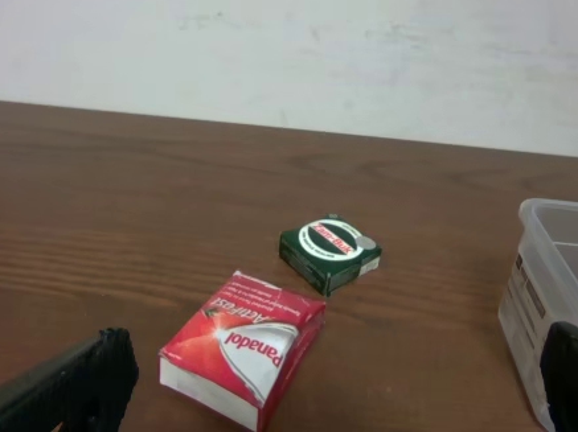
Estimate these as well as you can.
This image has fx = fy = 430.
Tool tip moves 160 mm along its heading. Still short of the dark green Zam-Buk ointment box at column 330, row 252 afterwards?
Yep.
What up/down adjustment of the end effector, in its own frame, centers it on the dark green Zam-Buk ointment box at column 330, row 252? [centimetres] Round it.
Down 12 cm.
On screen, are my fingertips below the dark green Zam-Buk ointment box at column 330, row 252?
Yep.
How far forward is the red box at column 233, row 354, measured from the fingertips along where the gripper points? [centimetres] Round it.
About 11 cm.
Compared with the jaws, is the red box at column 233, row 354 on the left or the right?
Left.
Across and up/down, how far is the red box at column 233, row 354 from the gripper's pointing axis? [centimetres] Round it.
Left 5 cm; down 12 cm.
